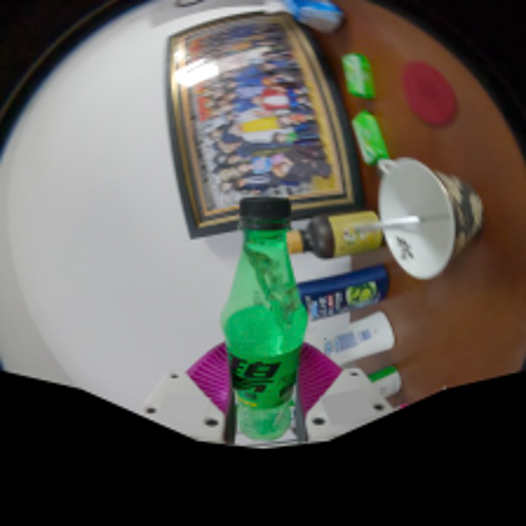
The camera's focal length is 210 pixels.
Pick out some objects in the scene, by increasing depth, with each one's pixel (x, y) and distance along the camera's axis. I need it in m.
green snack packet: [367, 130], 0.233 m
green and white container: [386, 381], 0.279 m
brown glass bottle: [325, 235], 0.301 m
blue canister: [339, 294], 0.318 m
white bottle: [346, 344], 0.321 m

